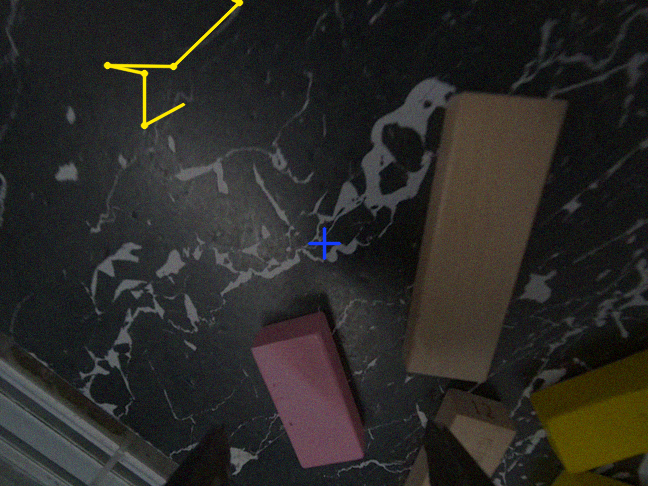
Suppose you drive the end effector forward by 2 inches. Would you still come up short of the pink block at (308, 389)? No.
